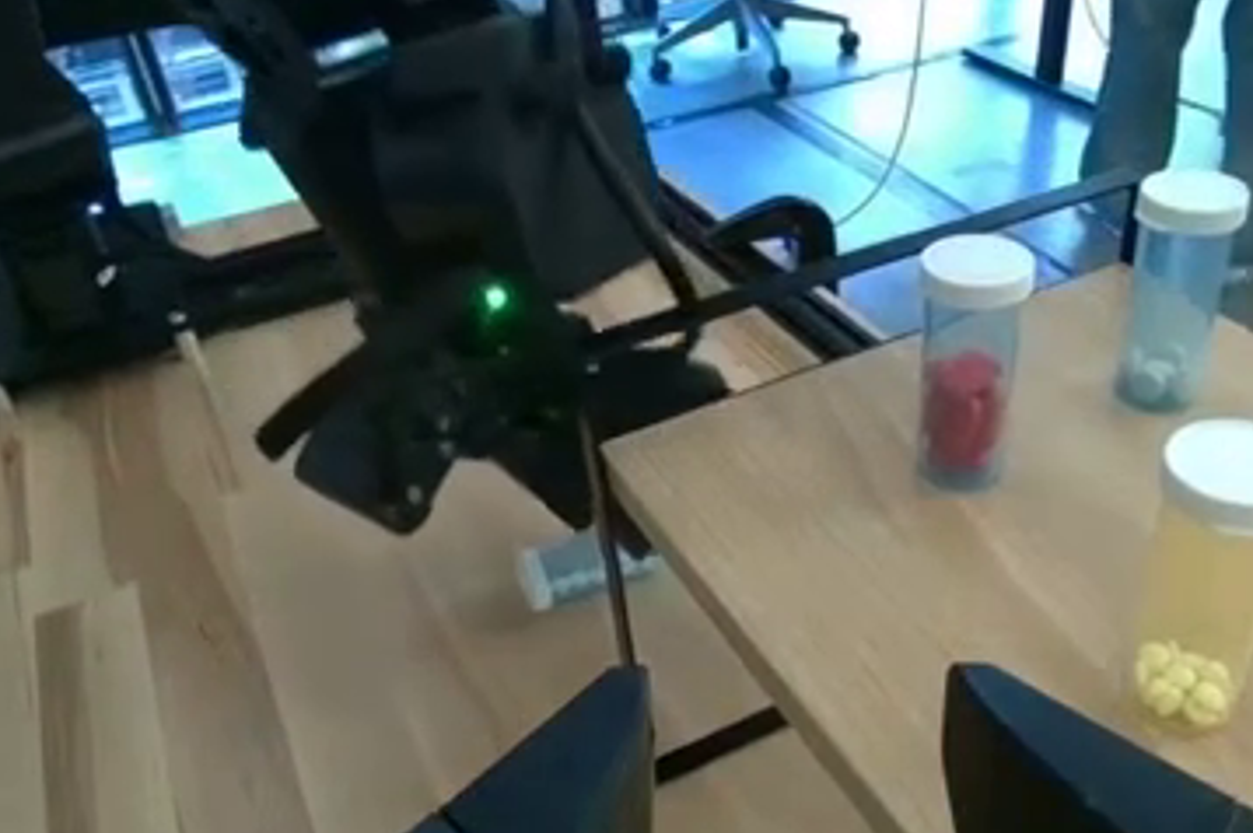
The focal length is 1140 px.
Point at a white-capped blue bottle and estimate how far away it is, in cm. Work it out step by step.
Location: (1195, 201)
Opposite edges: (1151, 411), (1199, 171)
Size in the image = sqrt((1199 - 1151)**2 + (411 - 171)**2) = 245 px
Physical size ~ 6.6 cm
Distance from the camera = focal length * physical size / size in the image = 1140 * 6.6 / 245 = 30.7 cm
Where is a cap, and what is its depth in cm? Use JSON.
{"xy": [1240, 474], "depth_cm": 19.8}
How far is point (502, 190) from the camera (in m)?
0.339
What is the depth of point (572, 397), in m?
0.387
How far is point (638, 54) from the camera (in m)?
3.496
